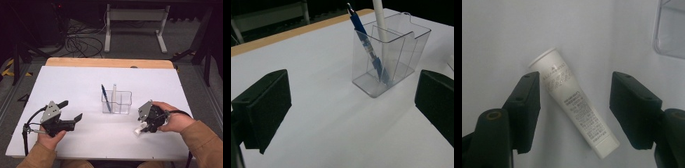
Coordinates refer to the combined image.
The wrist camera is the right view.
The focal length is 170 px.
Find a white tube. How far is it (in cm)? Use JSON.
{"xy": [573, 107], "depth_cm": 12.2}
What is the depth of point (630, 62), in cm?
15.1
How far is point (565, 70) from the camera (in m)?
0.12
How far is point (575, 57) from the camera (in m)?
0.15
